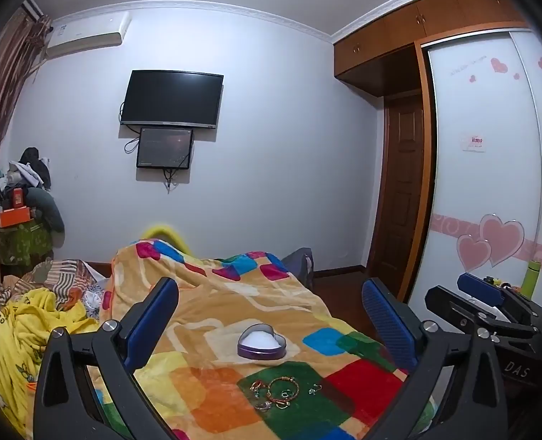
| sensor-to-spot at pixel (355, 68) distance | 150 centimetres. |
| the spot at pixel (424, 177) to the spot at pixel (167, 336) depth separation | 64 centimetres. |
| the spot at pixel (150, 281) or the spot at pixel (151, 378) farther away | The spot at pixel (150, 281). |
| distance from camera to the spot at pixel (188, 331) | 43 centimetres. |
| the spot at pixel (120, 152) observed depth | 127 centimetres. |
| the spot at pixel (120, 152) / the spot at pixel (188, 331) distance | 145 centimetres. |
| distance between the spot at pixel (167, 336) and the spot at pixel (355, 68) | 217 centimetres. |
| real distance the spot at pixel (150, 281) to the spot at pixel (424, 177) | 144 centimetres. |
